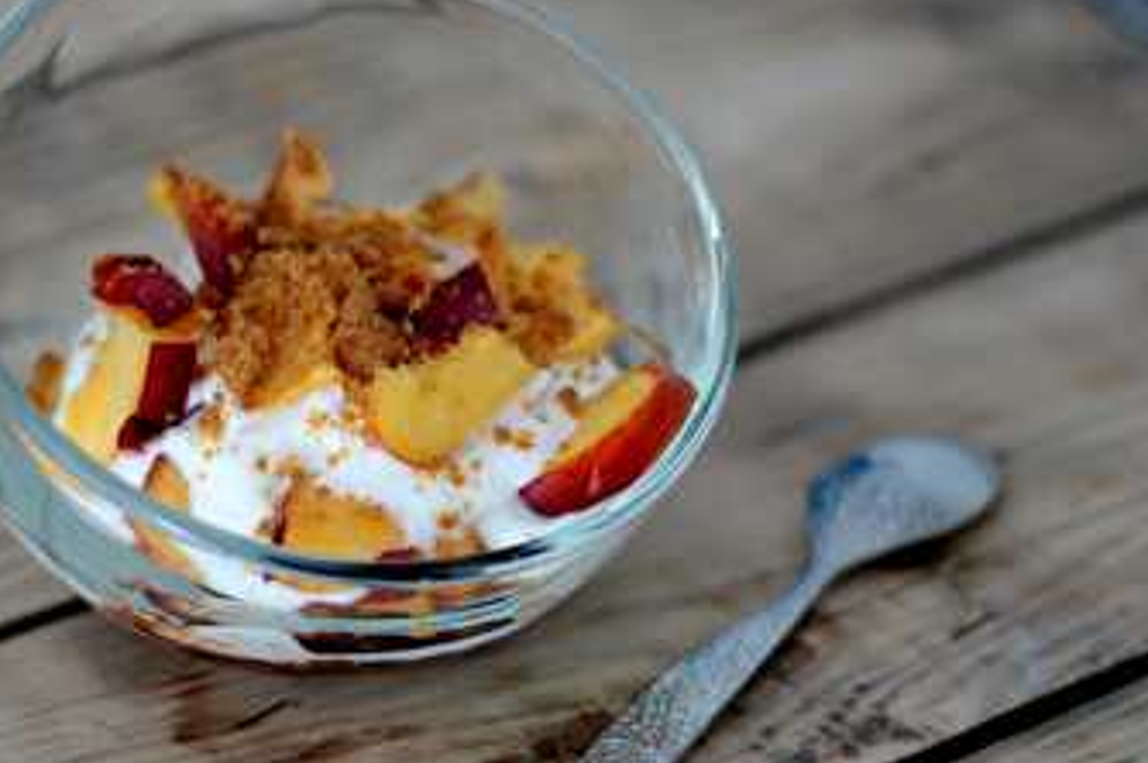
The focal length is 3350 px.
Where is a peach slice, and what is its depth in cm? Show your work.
Position in the image: (613, 441)
Edges: (537, 510), (678, 376)
Size in pixels = √((678 - 537)² + (510 - 376)²) = 195 px
Actual size ≈ 2.8 cm
Depth = focal length × actual size / size in pixels = 3350 × 2.8 / 195 = 48.1 cm
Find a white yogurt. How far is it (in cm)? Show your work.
Position in the image: (345, 465)
Edges: (56, 417), (537, 465)
Size in pixels = √((537 - 56)² + (465 - 417)²) = 483 px
Actual size ≈ 6.9 cm
Depth = focal length × actual size / size in pixels = 3350 × 6.9 / 483 = 47.9 cm
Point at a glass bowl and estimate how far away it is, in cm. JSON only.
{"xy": [221, 118], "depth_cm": 58.6}
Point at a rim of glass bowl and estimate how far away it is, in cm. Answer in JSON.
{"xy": [173, 520], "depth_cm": 44.2}
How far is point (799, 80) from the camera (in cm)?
61.3
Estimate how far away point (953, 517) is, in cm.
51.7
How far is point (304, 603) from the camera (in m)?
0.459
